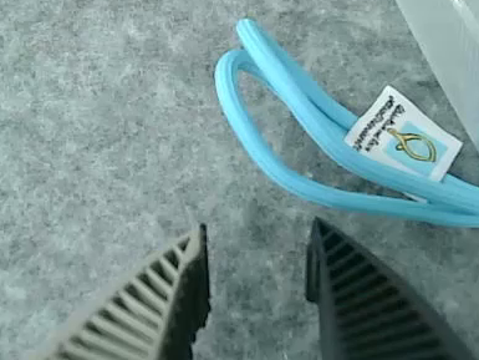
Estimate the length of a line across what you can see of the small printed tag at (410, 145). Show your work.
Actual size ≈ 2.9 cm
Opposite edges: (366, 112), (446, 172)
Apparent size = sqrt((446 - 366)^2 + (172 - 112)^2) = 100 px
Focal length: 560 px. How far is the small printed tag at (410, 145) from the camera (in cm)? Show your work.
Distance from the camera = focal length * actual size / apparent size = 560 * 2.9 / 100 = 16.2 cm
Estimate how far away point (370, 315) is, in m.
0.097
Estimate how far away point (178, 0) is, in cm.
19.9
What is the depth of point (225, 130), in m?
0.179
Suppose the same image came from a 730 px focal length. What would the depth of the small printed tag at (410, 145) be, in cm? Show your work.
Distance from the camera = focal length * actual size / apparent size = 730 * 2.9 / 100 = 21.2 cm
